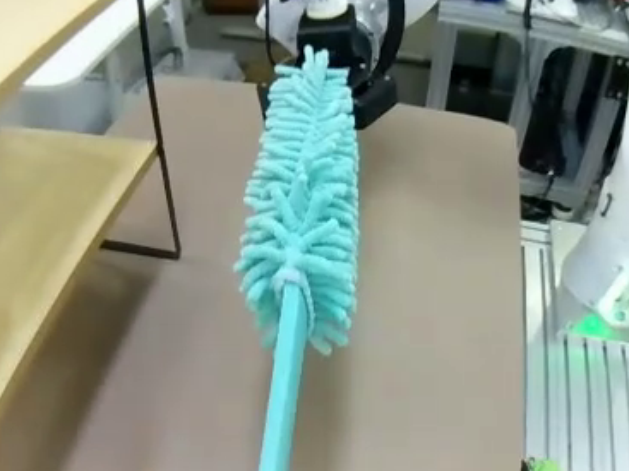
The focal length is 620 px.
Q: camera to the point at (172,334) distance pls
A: 24.9 in from the camera.
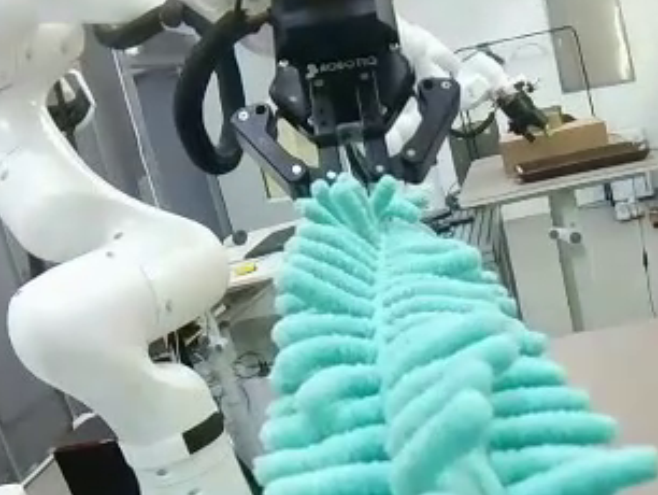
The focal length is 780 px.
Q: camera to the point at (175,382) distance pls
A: 30.2 in from the camera.
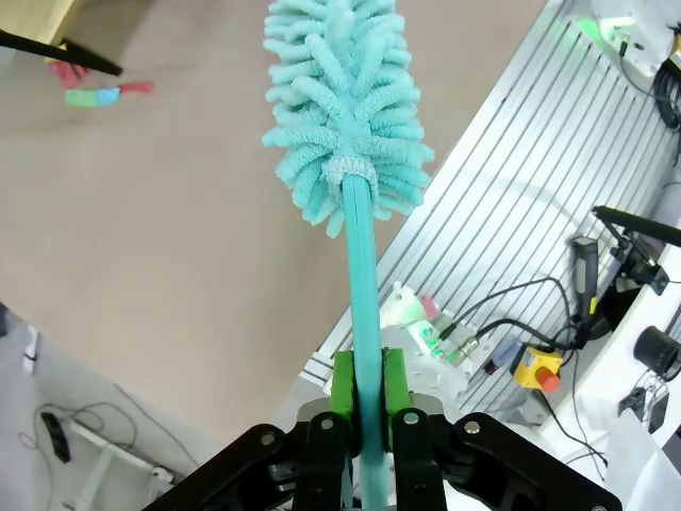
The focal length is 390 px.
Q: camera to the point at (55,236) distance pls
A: 16.7 in from the camera.
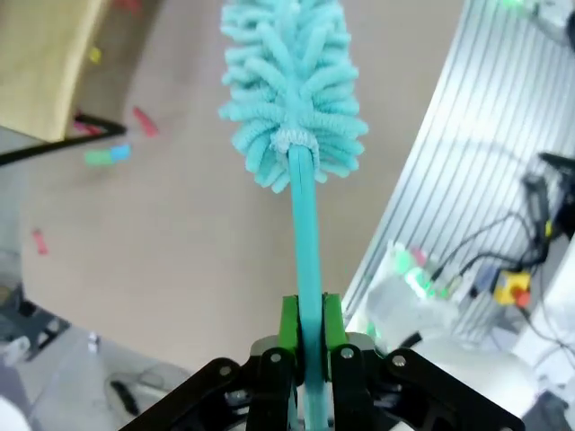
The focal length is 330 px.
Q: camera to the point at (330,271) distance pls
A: 19.7 in from the camera.
